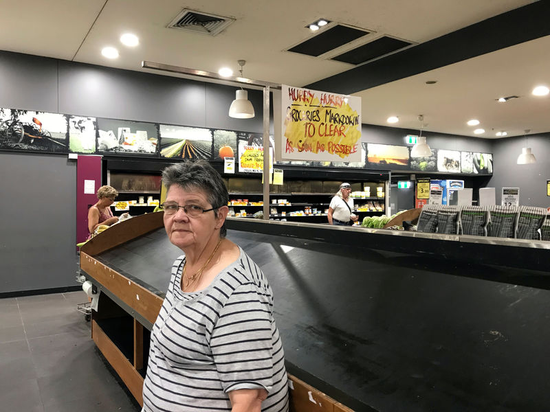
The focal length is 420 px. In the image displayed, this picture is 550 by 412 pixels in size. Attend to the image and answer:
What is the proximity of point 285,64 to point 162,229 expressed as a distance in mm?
4023

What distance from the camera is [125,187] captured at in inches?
287

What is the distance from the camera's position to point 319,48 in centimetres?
617

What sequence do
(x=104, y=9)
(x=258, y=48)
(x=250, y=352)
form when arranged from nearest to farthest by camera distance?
(x=250, y=352), (x=104, y=9), (x=258, y=48)

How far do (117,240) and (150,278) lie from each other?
1.40m

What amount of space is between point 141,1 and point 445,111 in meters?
6.87

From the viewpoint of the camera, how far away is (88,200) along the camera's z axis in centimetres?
688

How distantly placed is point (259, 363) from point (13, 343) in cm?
426

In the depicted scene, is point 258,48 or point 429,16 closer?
point 429,16

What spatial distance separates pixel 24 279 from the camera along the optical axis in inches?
255

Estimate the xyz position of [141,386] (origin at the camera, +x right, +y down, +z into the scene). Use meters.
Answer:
(-0.85, 1.15, 2.68)

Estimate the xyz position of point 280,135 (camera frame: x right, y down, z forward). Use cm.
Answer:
(4, -48, 288)

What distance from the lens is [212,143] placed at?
8047 mm

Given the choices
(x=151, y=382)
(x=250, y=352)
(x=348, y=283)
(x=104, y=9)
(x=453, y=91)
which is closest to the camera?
(x=250, y=352)

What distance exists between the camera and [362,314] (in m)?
1.56

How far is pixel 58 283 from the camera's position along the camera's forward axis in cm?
674

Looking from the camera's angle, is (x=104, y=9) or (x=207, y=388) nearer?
(x=207, y=388)

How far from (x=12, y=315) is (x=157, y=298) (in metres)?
4.42

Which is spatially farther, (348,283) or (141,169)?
(141,169)

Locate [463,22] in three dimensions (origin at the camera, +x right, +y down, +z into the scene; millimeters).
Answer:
(2344, -2293, 5238)

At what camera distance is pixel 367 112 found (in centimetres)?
921

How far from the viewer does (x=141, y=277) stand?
2.87 meters

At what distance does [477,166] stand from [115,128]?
1082cm
